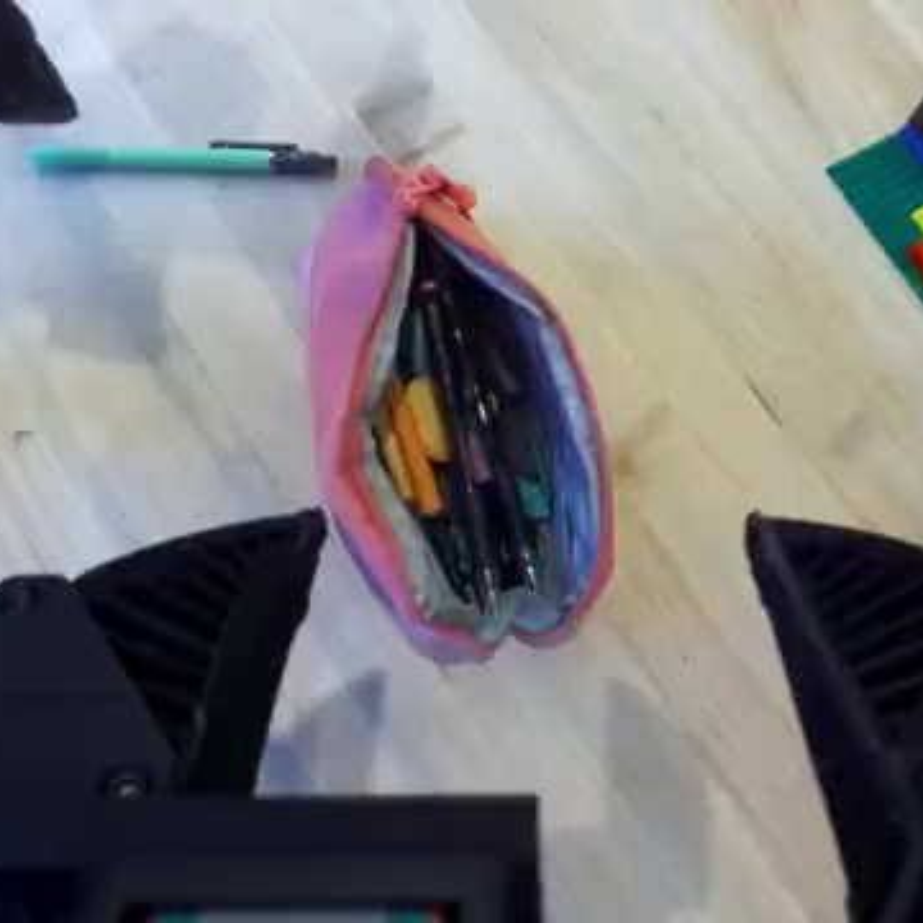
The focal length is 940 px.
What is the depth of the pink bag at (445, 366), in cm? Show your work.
Real size ~ 20.5 cm
Endpoints: (412, 164), (493, 650)
Size in the image = sqrt((493 - 412)**2 + (650 - 164)**2) = 493 px
Depth = focal length * real size / size in the image = 940 * 20.5 / 493 = 39.1 cm
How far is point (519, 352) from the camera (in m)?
0.400
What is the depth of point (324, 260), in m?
0.427
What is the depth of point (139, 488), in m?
0.423
